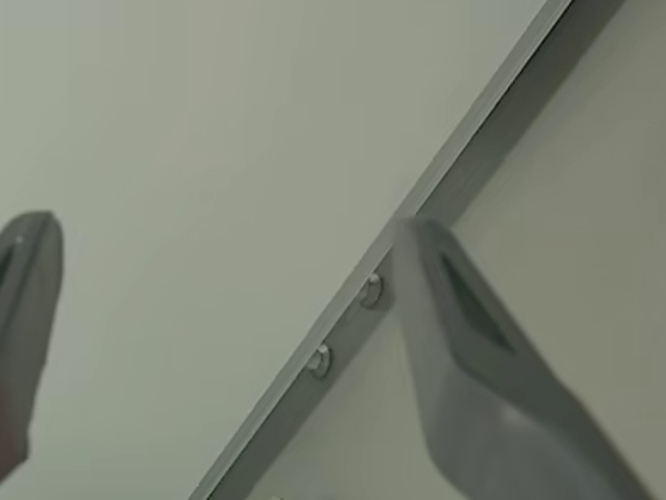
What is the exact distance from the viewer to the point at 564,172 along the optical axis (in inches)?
29.55

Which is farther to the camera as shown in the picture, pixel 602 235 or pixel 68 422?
pixel 68 422

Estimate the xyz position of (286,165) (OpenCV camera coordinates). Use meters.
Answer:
(-0.041, -0.074, 0.735)

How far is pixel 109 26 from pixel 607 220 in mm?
418

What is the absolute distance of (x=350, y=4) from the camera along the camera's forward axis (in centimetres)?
66.2

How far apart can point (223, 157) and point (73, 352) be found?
0.817ft

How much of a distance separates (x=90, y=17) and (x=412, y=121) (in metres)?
0.293

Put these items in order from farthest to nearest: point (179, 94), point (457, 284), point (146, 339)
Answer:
point (146, 339), point (179, 94), point (457, 284)

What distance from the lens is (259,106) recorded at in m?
0.693

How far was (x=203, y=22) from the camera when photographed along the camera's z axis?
638 millimetres

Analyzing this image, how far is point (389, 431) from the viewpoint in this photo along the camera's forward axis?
0.833m

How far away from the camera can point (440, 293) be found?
9.7cm

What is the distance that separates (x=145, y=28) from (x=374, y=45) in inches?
7.49

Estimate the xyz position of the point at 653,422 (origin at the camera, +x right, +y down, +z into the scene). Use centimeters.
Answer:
(21.2, 11.4, 61.1)

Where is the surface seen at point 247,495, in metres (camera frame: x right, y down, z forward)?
(-0.102, 0.287, 1.003)

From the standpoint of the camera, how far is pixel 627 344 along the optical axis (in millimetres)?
644

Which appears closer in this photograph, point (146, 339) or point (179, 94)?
point (179, 94)

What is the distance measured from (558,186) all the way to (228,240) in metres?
0.289

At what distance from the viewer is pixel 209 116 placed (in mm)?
686

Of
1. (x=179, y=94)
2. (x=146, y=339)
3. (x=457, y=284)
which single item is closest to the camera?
(x=457, y=284)

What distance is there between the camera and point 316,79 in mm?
694

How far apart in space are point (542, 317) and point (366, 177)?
0.187 m
